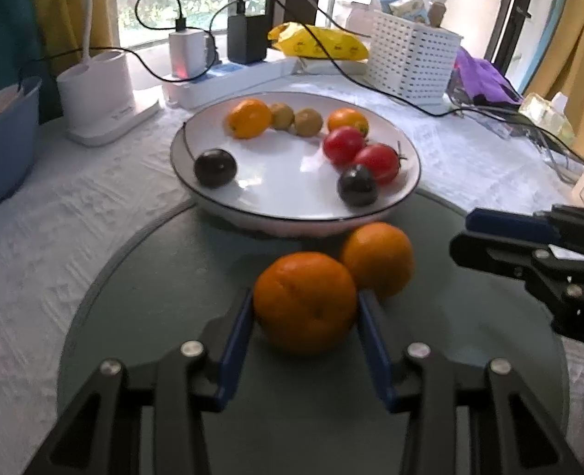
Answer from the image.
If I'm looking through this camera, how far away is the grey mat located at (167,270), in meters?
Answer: 0.147
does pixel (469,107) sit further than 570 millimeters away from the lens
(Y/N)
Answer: N
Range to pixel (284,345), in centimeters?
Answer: 11.0
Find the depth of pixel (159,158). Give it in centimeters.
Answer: 21.3
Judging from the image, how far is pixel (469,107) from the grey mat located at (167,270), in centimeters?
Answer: 43.5
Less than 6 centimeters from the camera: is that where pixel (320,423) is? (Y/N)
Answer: N
